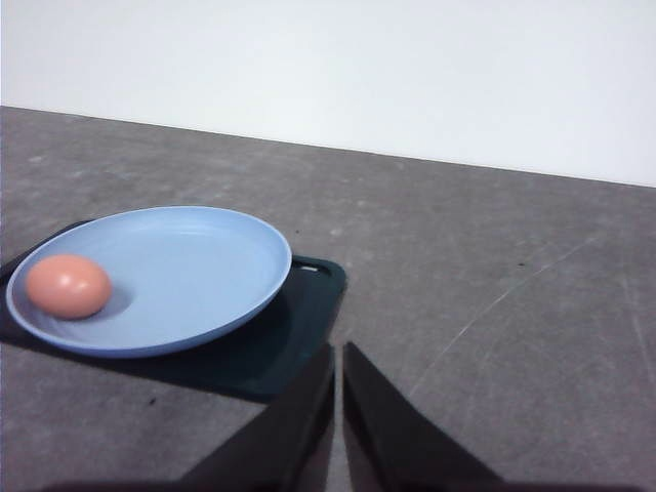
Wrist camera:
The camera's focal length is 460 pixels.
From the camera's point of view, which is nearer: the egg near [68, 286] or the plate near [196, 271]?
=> the egg
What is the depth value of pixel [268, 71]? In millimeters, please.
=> ~708 mm
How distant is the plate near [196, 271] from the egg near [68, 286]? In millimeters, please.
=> ~99 mm
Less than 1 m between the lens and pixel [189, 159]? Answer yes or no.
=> yes
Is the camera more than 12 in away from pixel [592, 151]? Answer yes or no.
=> yes
